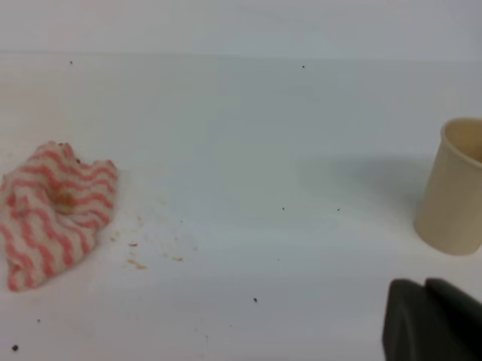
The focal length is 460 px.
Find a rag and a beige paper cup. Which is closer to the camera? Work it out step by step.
Rag: at (53, 214), depth ≈ 30.4 cm
Beige paper cup: at (456, 189), depth ≈ 33.5 cm
Compare the depths: 30.4 < 33.5
Closer to the camera: rag
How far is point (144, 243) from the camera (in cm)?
33.0
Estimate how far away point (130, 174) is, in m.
0.39
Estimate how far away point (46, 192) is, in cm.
32.1
